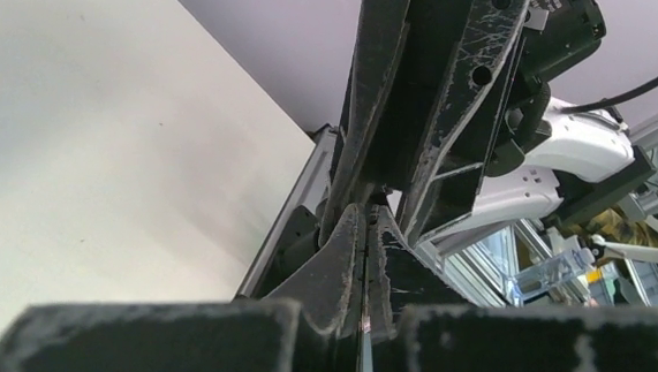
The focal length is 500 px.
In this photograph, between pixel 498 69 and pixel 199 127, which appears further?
pixel 199 127

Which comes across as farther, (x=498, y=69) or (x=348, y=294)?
(x=498, y=69)

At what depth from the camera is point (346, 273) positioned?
93 mm

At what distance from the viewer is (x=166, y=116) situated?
0.562 m

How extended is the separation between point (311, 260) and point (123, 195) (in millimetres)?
412

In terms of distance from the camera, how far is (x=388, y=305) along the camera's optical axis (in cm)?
7.7

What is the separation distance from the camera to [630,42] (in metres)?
0.653

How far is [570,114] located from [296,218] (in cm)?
33.8

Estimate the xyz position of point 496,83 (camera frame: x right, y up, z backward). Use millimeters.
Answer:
(70, 43, -200)

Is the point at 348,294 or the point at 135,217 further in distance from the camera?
the point at 135,217

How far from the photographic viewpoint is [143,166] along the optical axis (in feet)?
1.657

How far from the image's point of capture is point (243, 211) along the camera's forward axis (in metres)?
0.576

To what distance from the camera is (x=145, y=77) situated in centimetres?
56.8

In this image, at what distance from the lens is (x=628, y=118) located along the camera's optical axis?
69.5cm

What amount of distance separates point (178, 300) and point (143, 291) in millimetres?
33

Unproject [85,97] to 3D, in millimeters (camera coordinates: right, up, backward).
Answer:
(-233, 86, -494)

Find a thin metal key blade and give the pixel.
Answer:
(364, 370)

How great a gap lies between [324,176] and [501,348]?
0.700m
